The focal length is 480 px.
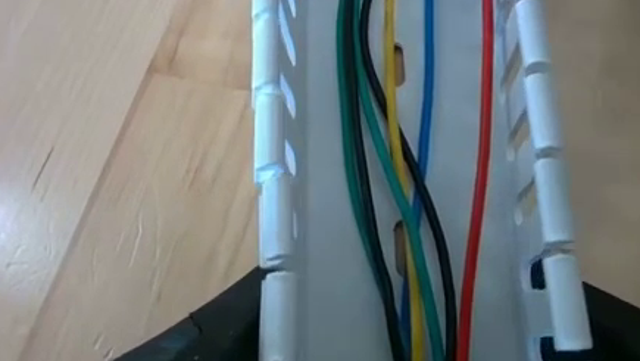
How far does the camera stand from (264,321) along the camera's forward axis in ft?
0.252

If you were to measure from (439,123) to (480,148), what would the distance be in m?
0.013

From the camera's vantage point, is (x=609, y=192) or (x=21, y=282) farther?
(x=21, y=282)

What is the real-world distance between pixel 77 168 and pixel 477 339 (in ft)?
0.380

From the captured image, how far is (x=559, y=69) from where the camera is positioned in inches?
4.75

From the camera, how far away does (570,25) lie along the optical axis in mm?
124

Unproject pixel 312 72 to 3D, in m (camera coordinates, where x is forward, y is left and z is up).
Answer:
(0.134, 0.002, 0.030)

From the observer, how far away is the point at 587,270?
10.2cm

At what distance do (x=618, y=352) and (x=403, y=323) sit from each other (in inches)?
2.05

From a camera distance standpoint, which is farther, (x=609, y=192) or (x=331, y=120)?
(x=331, y=120)

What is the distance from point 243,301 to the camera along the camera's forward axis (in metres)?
0.082

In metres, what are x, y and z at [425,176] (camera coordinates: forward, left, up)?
(0.119, -0.027, 0.001)

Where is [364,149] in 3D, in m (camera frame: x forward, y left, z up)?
(0.124, -0.012, 0.008)

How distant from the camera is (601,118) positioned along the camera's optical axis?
0.114m

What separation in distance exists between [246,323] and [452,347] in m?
0.056

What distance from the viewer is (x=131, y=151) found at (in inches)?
5.42

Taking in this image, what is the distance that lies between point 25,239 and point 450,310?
11.4 centimetres

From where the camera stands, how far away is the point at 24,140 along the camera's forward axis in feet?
0.478

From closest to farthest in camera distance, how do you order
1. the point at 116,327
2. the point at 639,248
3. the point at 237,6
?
the point at 639,248 → the point at 116,327 → the point at 237,6

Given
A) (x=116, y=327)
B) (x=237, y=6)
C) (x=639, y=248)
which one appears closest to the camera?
(x=639, y=248)

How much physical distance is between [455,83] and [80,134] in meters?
0.107

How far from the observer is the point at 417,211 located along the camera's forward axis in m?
0.116

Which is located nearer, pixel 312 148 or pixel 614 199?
pixel 614 199
